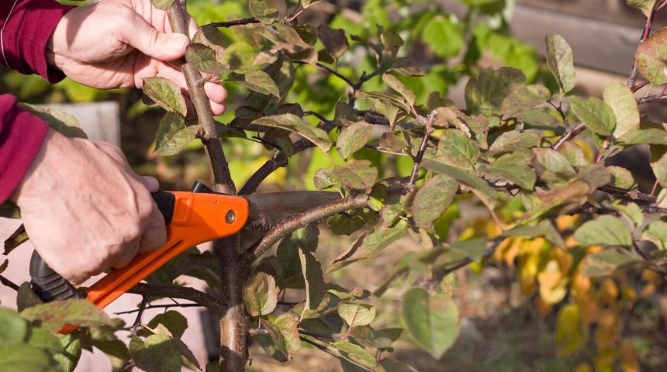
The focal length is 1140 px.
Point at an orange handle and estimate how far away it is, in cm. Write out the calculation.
Location: (180, 239)
Edge pixels: (88, 300), (239, 196)
Size in pixels = √((239 - 88)² + (300 - 196)²) = 183 px
Physical size ≈ 15.0 cm
Distance = focal length × physical size / size in pixels = 1140 × 15.0 / 183 = 93.4 cm
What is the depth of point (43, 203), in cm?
83.0
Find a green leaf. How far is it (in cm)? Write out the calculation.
Location: (67, 314)
Edge pixels: (21, 314), (110, 318)
Size in pixels = √((110 - 21)² + (318 - 314)²) = 89 px
Physical size ≈ 6.0 cm
Distance = focal length × physical size / size in pixels = 1140 × 6.0 / 89 = 76.9 cm
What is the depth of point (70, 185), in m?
0.835
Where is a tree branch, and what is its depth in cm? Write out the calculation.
Location: (302, 222)
Edge pixels: (242, 255), (364, 194)
Size in pixels = √((364 - 242)² + (255 - 194)²) = 136 px
Physical size ≈ 11.0 cm
Distance = focal length × physical size / size in pixels = 1140 × 11.0 / 136 = 92.2 cm
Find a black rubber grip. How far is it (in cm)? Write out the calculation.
Location: (63, 287)
Edge pixels: (35, 293), (174, 198)
Size in pixels = √((174 - 35)² + (293 - 198)²) = 168 px
Physical size ≈ 12.7 cm
Distance = focal length × physical size / size in pixels = 1140 × 12.7 / 168 = 86.2 cm
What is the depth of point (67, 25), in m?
1.113
